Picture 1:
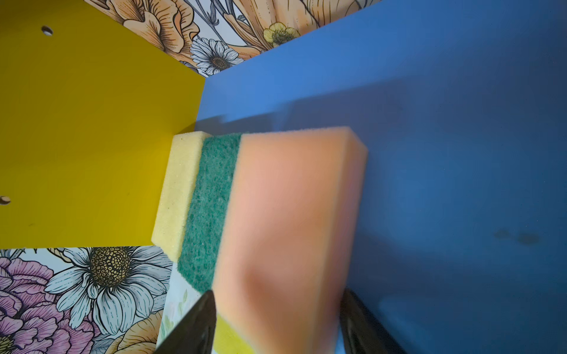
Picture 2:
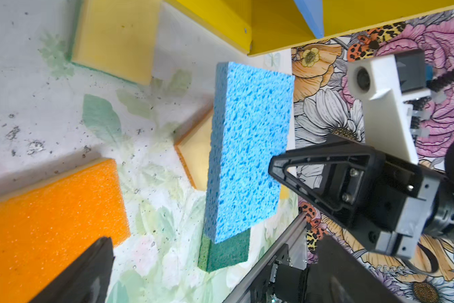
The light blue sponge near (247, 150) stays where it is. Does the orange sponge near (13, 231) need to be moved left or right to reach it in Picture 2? right
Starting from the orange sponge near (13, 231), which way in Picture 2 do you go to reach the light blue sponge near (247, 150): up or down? up
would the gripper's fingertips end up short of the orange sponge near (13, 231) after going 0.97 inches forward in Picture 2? Yes.
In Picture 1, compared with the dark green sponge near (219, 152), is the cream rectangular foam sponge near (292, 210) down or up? down
